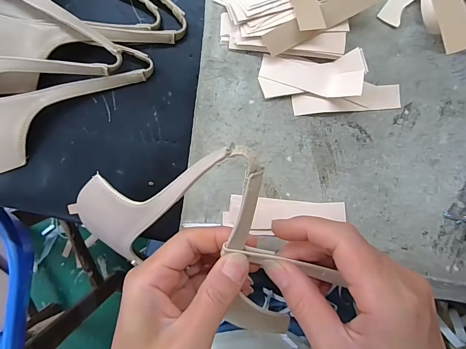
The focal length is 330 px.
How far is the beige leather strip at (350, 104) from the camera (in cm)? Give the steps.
Endpoints: (291, 102), (400, 95)
True size ~ 8.4 cm
Size in the image = sqrt((400 - 291)**2 + (102 - 95)**2) = 109 px
Distance from the camera = focal length * true size / size in the image = 330 * 8.4 / 109 = 25.4 cm
